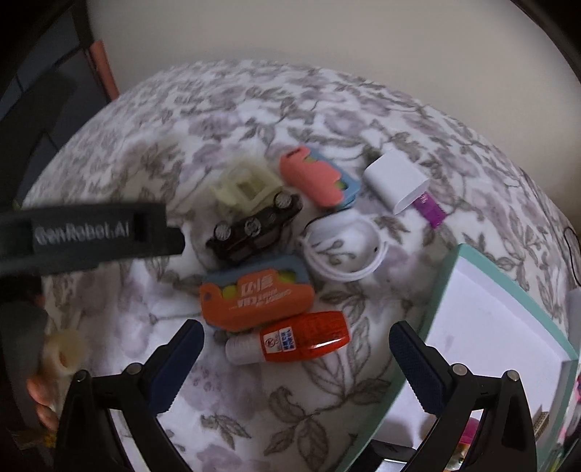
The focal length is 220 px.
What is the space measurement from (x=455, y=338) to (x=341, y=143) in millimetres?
212

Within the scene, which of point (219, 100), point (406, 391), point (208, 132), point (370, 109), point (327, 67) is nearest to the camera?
point (406, 391)

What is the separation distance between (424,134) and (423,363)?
290 millimetres

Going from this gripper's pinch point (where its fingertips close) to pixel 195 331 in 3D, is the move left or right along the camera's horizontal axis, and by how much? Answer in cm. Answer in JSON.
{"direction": "left", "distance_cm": 4.8}

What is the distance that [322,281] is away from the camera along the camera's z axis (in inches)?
6.09

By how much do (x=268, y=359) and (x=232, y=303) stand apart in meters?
0.039

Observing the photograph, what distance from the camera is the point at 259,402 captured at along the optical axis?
120mm

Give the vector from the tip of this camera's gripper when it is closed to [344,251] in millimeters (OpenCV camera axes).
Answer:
(36, -40, 35)

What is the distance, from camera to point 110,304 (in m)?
0.145

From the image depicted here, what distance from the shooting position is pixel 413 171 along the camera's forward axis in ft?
0.506

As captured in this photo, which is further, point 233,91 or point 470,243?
point 233,91

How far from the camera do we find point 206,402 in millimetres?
119

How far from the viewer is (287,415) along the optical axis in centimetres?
11.7

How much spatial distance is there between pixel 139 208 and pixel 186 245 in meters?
0.112

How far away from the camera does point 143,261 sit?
0.162m

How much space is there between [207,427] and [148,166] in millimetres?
277

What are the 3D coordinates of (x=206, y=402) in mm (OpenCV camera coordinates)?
(-60, 99, 119)

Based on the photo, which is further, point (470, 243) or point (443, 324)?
point (470, 243)

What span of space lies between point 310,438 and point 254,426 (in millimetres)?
37

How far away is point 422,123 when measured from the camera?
24.4cm

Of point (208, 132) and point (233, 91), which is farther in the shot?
point (233, 91)

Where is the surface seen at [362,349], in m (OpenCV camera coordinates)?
(0.045, 0.062, 0.134)

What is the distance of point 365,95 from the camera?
0.898 ft

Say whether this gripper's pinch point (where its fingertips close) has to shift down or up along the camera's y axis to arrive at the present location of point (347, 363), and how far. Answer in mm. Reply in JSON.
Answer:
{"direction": "down", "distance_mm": 34}

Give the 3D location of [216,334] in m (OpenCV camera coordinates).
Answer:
(-0.053, 0.054, 0.139)

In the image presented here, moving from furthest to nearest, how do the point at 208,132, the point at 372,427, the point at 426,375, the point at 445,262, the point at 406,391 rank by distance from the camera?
the point at 208,132 → the point at 445,262 → the point at 406,391 → the point at 372,427 → the point at 426,375

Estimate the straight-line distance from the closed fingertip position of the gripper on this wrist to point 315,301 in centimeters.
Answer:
2.4
